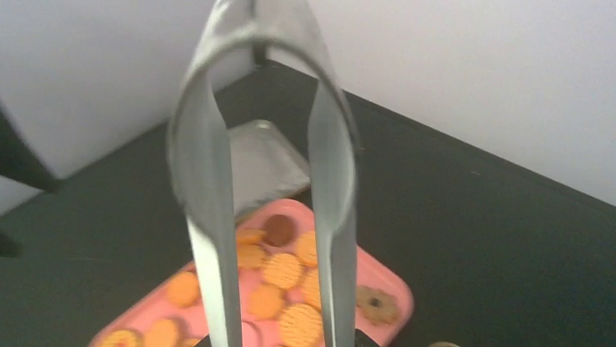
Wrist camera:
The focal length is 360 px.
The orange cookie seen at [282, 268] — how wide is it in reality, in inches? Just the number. 1.7
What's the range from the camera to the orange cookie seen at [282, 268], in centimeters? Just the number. 42.6
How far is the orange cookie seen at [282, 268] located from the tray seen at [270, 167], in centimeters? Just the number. 17.9
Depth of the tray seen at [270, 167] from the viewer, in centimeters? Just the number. 56.4
